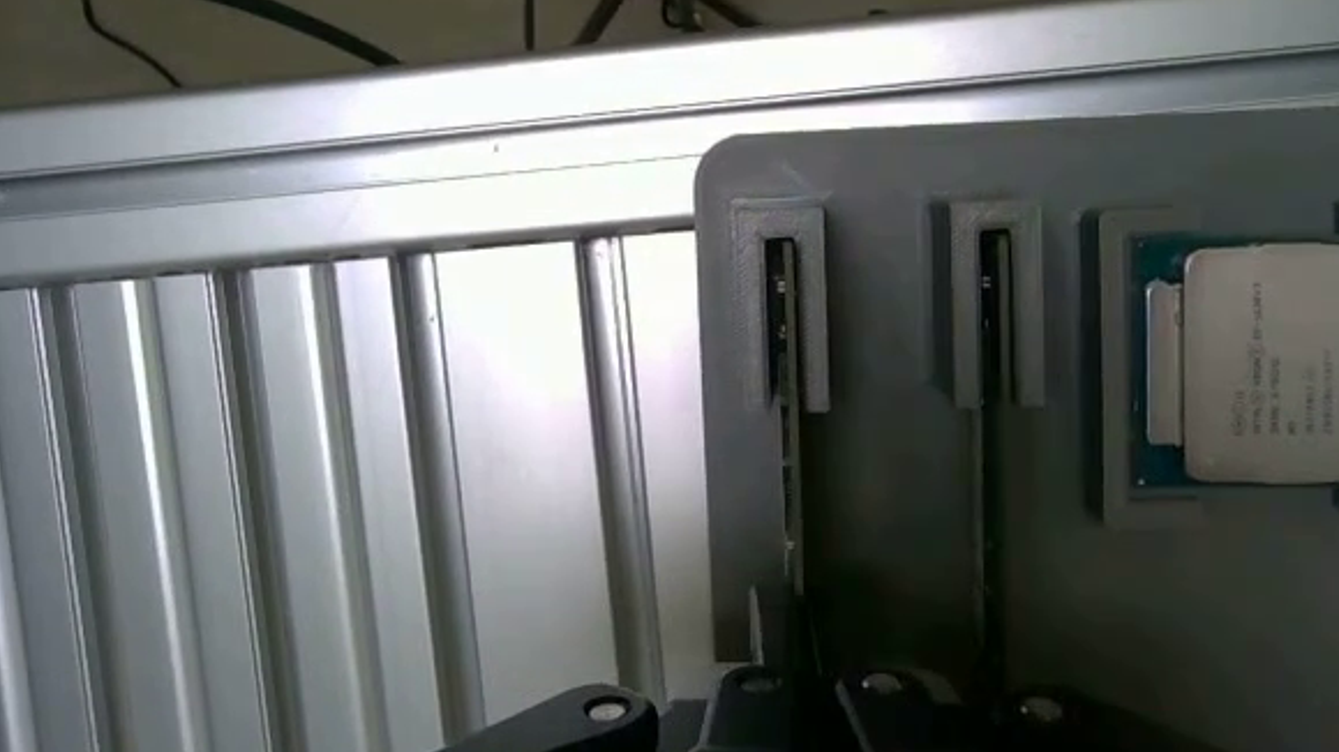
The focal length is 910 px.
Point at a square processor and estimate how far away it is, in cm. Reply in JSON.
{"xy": [1291, 354], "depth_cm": 15.7}
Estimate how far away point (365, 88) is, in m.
0.186
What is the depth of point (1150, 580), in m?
0.173
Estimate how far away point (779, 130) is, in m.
0.182
